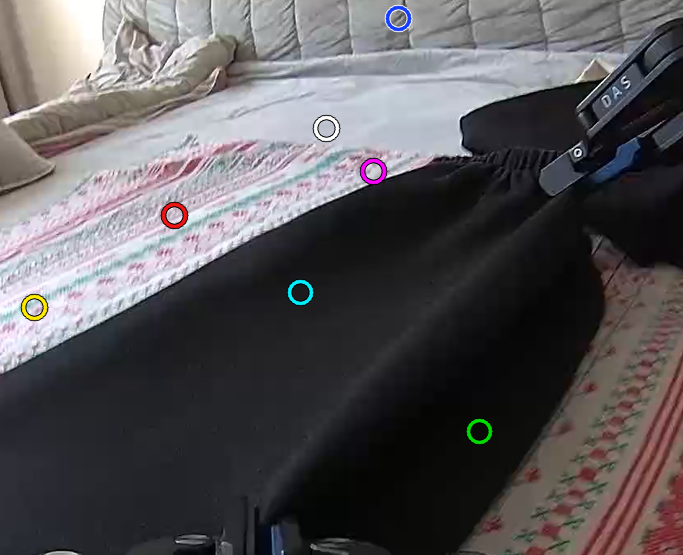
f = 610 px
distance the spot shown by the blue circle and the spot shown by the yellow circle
Best guess: 92.9 cm.
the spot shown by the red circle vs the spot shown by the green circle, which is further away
The spot shown by the red circle is more distant.
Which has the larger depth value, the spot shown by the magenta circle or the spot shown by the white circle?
The spot shown by the white circle is further away.
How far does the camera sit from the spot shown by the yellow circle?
39.8 cm from the camera.
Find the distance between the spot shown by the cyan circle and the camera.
I'd estimate 29.4 cm.
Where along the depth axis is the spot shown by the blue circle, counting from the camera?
That's 109.3 cm.
